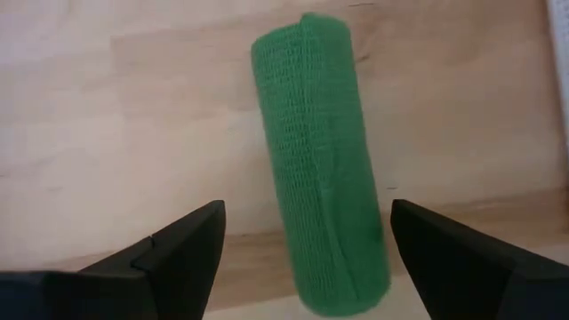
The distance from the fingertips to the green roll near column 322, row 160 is 2.3 centimeters.
